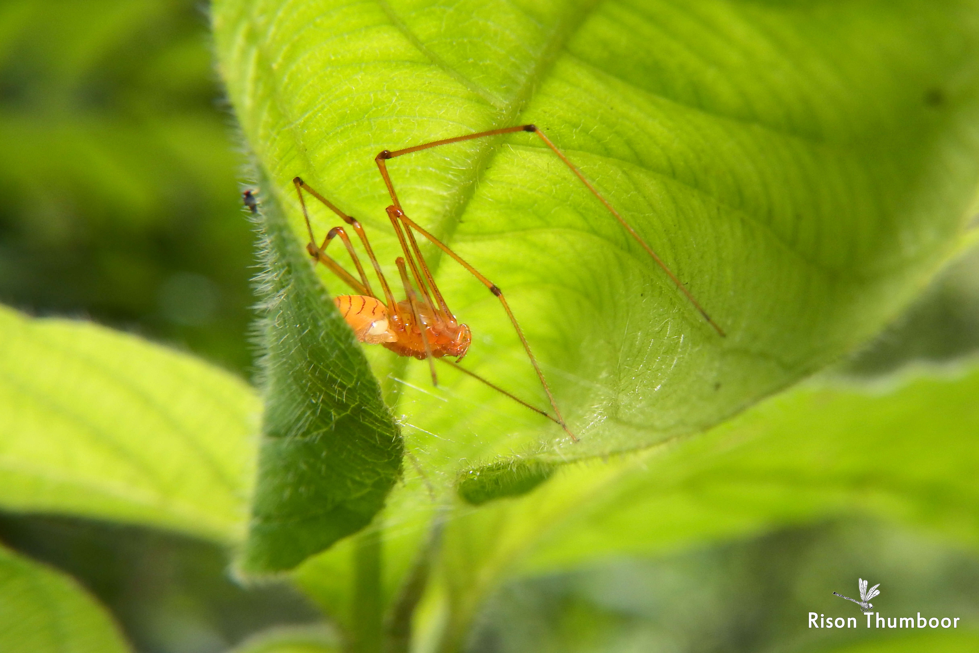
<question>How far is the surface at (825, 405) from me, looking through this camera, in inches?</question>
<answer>3.4</answer>
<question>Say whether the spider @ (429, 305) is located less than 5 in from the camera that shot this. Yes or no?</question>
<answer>Yes</answer>
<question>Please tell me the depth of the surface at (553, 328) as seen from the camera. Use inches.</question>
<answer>2.8</answer>
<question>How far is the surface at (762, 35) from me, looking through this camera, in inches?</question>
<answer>2.5</answer>
